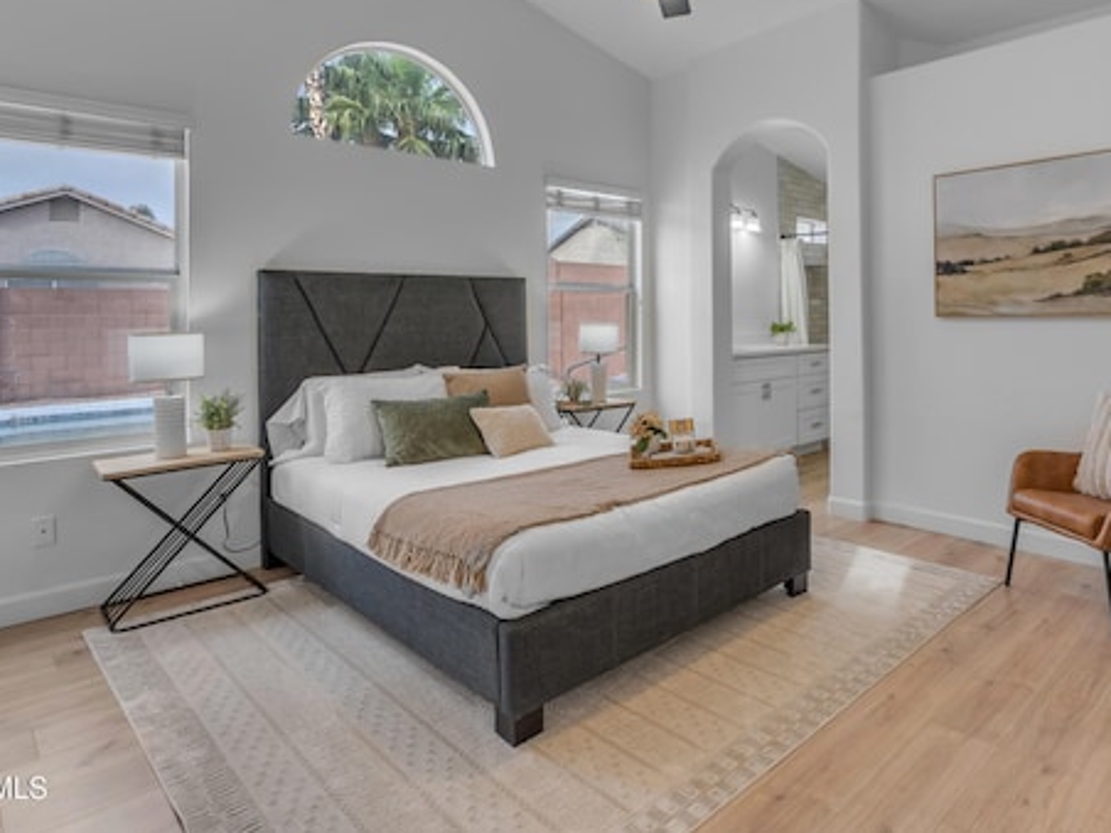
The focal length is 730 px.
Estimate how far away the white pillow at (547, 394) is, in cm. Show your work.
Edges: (538, 364), (552, 432)
Actual size ≈ 40.1 cm
Apparent size = sqrt((552 - 538)^2 + (432 - 364)^2) = 69 px
Depth = focal length * actual size / apparent size = 730 * 40.1 / 69 = 424.2 cm
